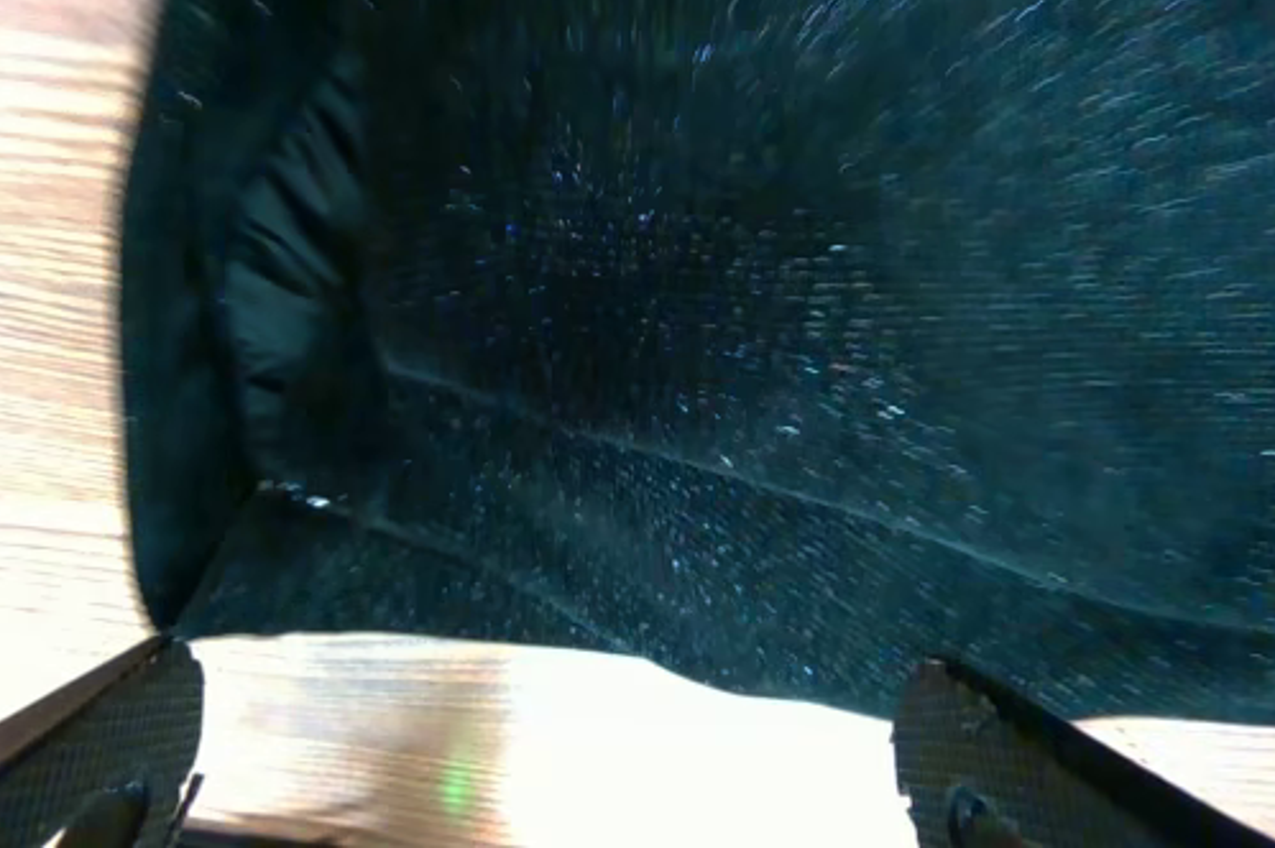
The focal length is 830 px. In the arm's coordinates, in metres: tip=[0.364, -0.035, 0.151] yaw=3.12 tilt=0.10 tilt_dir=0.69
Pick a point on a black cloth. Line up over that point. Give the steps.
Black cloth: at (862, 289)
Where the gripper would land: (594, 233)
Offset right in the image ≈ 0.077 m
Offset up in the image ≈ -0.015 m
Image right, in the arm's axes = (cos(yaw), sin(yaw)) = (cos(3.12), sin(3.12)) = (-1.000, 0.022)
Image up, in the arm's axes = (-sin(yaw), cos(yaw)) = (-0.022, -1.000)
Move = offset right * image right + offset up * image up = 0.077 * (-1.000, 0.022) + (-0.015) * (-0.022, -1.000) = (-0.077, 0.017) m
Target = tip + move = (0.364, -0.035) + (-0.077, 0.017) = (0.287, -0.018) m
Distance to move = sqrt((-0.077)^2 + 0.017^2) = 0.079 m
Lined up already (within 0.02 m)? 0.079 >= 0.02, so no
